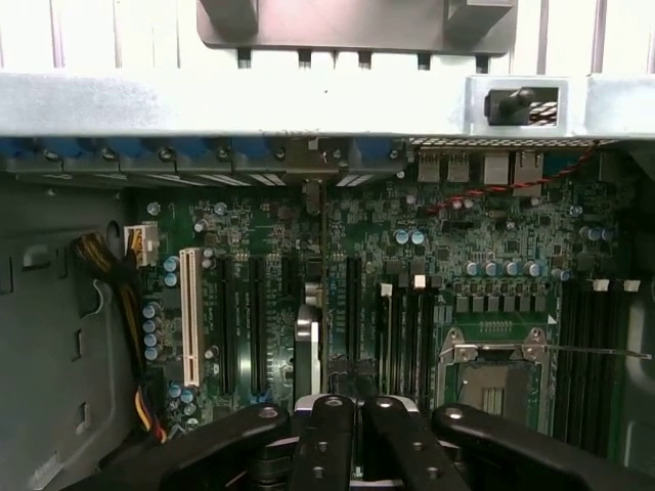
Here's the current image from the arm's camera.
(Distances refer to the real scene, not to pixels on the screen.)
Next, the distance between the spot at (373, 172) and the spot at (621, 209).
21 centimeters.
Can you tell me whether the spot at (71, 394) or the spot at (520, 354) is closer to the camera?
The spot at (71, 394).
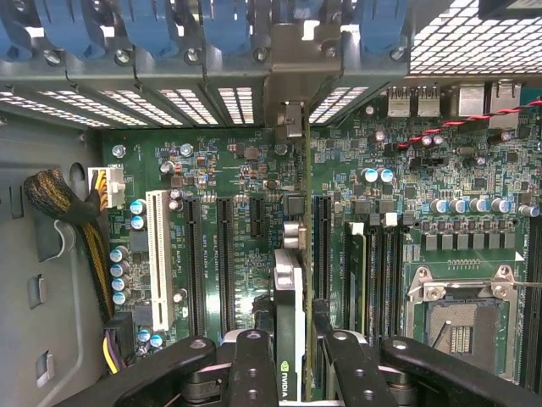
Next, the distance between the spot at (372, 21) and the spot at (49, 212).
14 centimeters.
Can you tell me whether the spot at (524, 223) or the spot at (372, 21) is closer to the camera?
The spot at (372, 21).
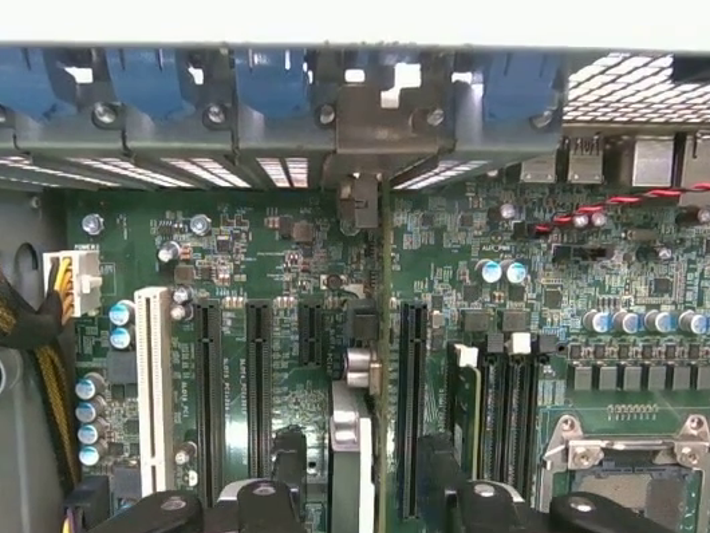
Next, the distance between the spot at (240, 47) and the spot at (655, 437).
24 centimeters.
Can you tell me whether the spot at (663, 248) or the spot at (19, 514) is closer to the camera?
The spot at (19, 514).
